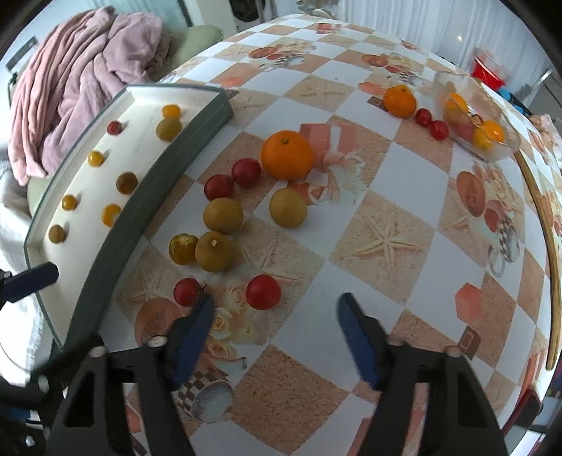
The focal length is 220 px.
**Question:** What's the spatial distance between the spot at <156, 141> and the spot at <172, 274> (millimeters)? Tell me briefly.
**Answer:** About 150 mm.

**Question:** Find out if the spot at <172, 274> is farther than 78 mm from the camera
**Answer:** yes

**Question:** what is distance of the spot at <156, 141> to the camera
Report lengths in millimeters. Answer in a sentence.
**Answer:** I'd say 201 mm.

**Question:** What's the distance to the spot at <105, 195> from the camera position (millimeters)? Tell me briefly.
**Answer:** Estimated at 184 mm.

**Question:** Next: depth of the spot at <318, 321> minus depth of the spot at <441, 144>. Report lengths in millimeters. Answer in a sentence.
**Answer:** That's about -44 mm.

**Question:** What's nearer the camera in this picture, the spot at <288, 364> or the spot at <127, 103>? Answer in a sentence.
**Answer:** The spot at <288, 364> is nearer.

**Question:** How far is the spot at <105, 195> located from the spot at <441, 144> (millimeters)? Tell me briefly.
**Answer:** Roughly 362 mm.

